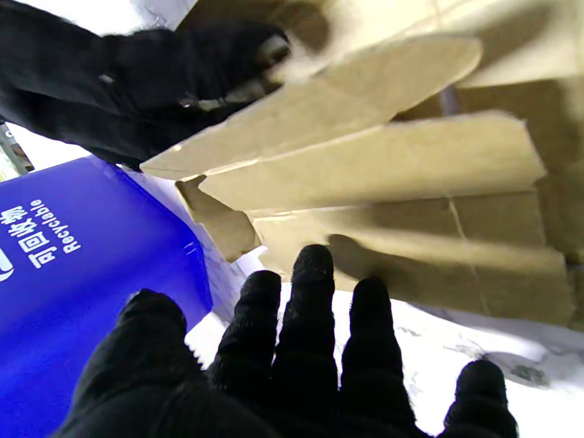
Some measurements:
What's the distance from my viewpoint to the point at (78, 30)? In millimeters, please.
97 mm
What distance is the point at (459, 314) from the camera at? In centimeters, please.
14.5 cm
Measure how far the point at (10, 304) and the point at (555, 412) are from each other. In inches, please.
12.8 in
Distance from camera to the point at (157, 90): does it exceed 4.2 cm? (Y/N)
Y
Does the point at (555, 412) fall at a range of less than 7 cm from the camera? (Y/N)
N
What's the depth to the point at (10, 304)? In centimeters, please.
23.2 cm
